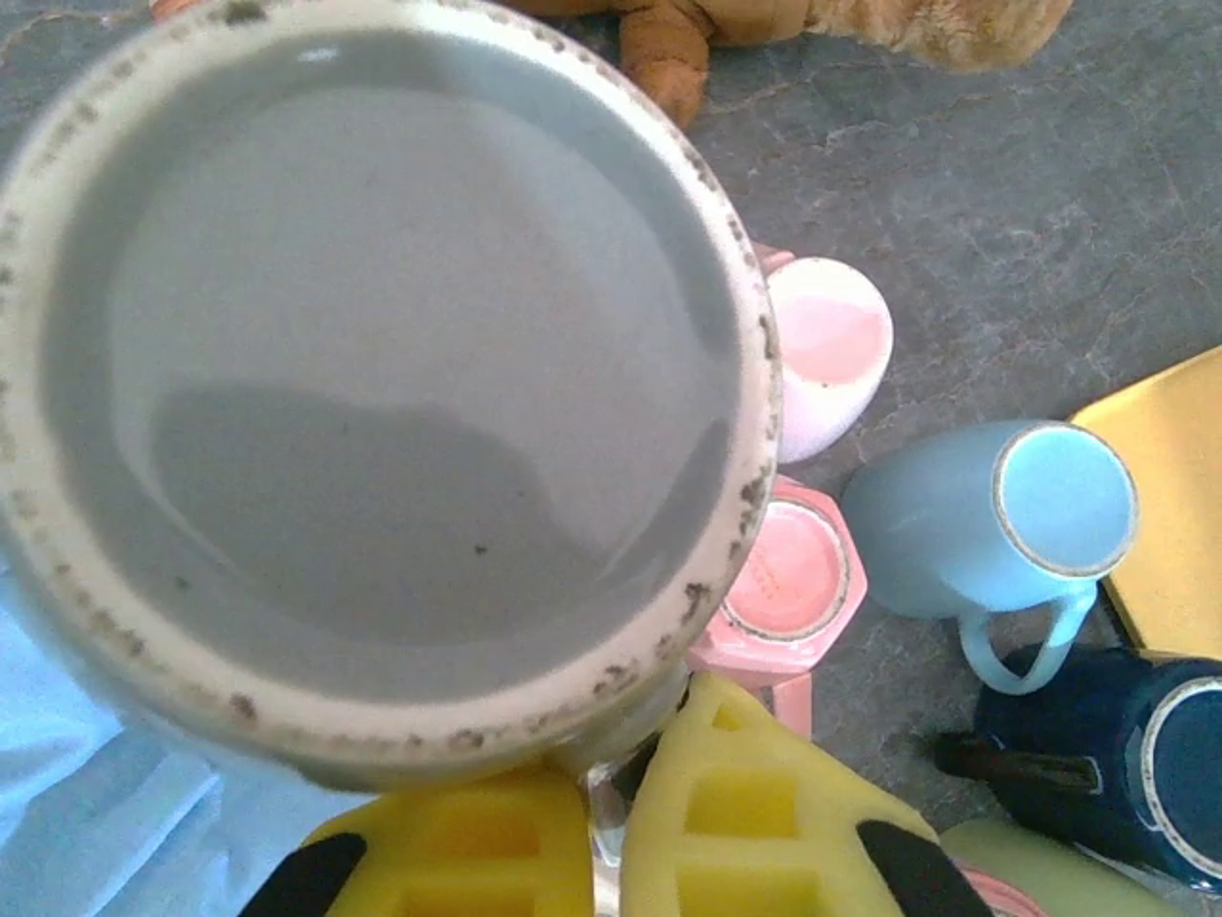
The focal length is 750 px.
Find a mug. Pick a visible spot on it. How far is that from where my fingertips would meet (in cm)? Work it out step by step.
Where the fingertips would meet: pixel (611, 738), depth ~ 9.4 cm
Mug: pixel (986, 520), depth ~ 26.7 cm
Forward = object depth - fingertip depth = 26.7 - 9.4 = 17.3 cm
Right of the fingertips ~ 13.6 cm
Down from the fingertips ~ -1.3 cm
Distance = sqrt(forward**2 + right**2 + down**2) = sqrt(17.3**2 + 13.6**2 + (-1.3)**2) = 22.0 cm
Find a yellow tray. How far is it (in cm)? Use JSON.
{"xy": [1165, 428], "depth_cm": 39.3}
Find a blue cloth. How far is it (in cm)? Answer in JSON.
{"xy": [121, 822], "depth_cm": 25.0}
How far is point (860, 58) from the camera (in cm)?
42.3
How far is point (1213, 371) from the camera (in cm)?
40.4
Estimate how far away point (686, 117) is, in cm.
37.5
